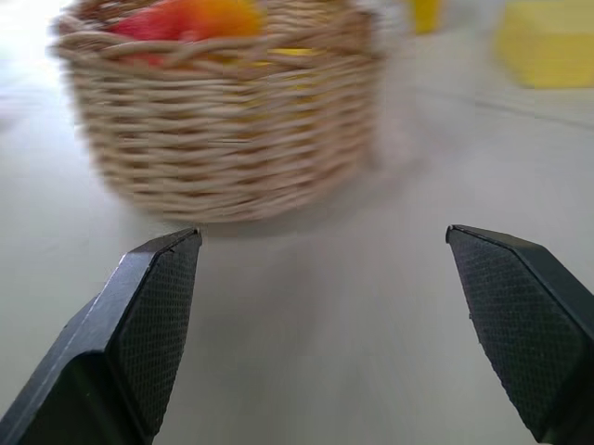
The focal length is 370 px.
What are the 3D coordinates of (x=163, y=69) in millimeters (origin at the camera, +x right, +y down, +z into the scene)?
(-53, -63, 150)

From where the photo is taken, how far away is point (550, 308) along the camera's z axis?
6.3cm

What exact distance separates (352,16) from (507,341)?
14.9cm

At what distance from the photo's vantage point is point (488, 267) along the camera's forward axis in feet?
0.27

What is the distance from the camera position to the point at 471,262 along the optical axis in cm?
9.2

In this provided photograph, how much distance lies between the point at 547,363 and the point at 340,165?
148 mm

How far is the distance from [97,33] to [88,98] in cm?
3.1

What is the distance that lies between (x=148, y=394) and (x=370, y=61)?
0.17 m

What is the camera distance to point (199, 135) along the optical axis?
16.8 cm

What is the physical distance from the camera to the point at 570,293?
0.06 m

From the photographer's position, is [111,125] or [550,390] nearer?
[550,390]

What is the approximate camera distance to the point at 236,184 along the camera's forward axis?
0.597 ft

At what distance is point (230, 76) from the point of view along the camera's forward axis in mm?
152

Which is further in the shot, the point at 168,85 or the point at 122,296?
the point at 168,85

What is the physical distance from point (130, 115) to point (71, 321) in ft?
0.43

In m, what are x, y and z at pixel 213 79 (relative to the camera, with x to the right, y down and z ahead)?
(-0.033, -0.060, 0.152)

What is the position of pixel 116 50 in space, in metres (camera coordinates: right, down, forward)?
(-0.072, -0.071, 0.149)

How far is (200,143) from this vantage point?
0.17 metres

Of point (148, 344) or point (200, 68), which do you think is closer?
point (148, 344)

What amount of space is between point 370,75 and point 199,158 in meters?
0.10

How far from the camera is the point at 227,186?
183 millimetres
